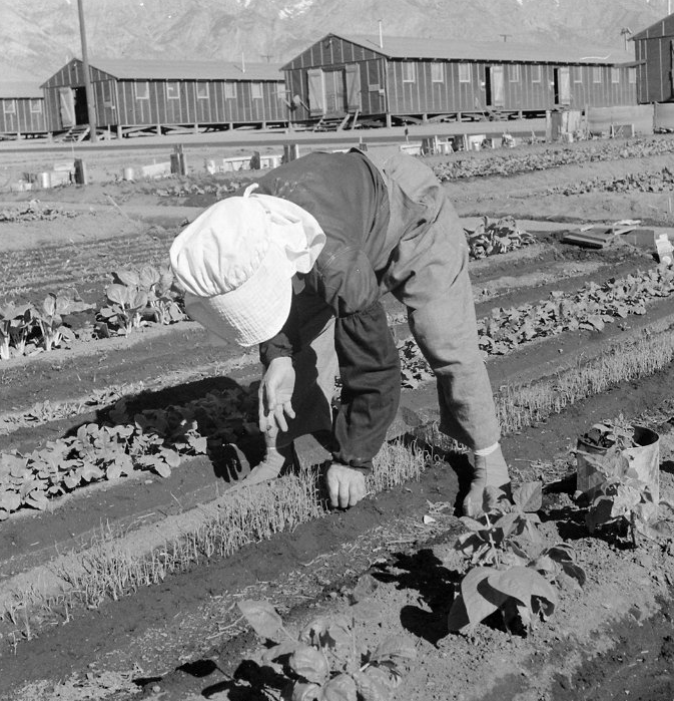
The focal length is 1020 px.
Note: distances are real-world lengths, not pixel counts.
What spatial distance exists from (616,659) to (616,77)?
1398 inches

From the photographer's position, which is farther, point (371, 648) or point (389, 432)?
point (389, 432)

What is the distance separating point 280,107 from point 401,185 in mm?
33228

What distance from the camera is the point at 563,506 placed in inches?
160

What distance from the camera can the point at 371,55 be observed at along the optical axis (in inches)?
1163

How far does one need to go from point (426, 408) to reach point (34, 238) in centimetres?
901

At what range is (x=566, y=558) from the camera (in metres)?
3.46

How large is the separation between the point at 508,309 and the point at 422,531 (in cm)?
390

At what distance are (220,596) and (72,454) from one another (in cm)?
154

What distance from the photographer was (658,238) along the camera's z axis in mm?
10078

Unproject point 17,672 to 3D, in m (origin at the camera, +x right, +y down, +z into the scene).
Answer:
(-0.97, 0.98, 3.13)

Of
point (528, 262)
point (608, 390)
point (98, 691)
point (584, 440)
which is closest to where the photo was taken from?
point (98, 691)

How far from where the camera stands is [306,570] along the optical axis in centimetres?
371

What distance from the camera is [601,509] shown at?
3.65 meters

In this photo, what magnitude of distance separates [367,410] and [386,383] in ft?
0.39

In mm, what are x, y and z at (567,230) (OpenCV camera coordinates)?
(2721, -1420, 11990)

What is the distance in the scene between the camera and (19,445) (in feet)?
17.1

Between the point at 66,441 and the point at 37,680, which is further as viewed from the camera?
the point at 66,441

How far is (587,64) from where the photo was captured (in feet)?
113

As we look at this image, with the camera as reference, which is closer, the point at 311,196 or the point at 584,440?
the point at 311,196

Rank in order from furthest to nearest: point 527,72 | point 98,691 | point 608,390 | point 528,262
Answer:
point 527,72, point 528,262, point 608,390, point 98,691

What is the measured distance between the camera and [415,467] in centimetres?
450

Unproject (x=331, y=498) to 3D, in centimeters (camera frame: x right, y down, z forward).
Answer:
(-2, 56, 385)
